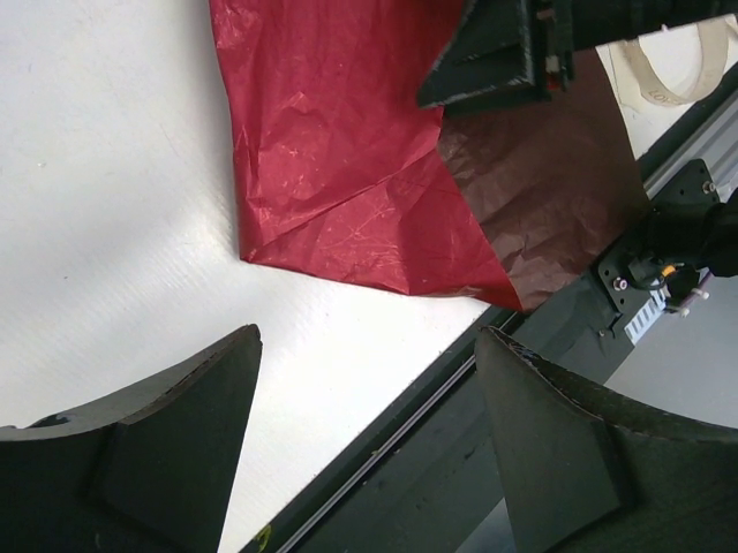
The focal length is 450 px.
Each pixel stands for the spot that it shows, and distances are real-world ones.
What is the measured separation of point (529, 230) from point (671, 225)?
0.537 feet

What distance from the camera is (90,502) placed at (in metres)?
0.062

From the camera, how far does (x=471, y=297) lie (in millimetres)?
416

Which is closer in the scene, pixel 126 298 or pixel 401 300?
pixel 126 298

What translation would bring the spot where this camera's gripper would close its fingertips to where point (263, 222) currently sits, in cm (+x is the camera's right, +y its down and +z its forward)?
(-7.2, -5.8, 15.9)

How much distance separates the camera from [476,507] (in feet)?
1.451

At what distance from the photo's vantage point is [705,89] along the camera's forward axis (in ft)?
1.642

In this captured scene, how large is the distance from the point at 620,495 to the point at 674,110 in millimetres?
575

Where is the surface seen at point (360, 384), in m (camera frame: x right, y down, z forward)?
(-0.010, 0.085, 0.384)

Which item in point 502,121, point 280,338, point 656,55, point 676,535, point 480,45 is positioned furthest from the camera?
point 656,55

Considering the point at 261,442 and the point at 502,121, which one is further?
the point at 502,121

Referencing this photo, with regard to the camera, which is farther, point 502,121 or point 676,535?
point 502,121

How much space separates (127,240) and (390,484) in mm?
295

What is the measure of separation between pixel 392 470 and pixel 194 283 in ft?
0.775

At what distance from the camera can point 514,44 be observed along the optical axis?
0.906 ft

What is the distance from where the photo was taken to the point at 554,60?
1.012ft

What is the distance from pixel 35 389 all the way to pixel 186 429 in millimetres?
276

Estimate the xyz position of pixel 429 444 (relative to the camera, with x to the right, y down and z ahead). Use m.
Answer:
(0.053, 0.148, 0.416)

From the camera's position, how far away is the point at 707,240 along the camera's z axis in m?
0.423

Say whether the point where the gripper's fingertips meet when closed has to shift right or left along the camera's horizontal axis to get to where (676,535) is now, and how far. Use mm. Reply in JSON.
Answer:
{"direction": "right", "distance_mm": 40}

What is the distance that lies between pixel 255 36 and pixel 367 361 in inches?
10.05

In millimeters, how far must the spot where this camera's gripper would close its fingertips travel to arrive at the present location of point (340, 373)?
235

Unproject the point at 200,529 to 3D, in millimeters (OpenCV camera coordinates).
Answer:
(-38, 55, 100)

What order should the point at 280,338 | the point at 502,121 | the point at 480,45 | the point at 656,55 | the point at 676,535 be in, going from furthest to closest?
the point at 656,55
the point at 502,121
the point at 280,338
the point at 480,45
the point at 676,535

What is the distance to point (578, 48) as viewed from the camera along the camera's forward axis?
30.1cm

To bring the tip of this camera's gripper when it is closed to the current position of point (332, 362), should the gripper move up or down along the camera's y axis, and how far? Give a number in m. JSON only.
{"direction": "down", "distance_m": 0.048}

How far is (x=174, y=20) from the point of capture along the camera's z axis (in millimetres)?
302
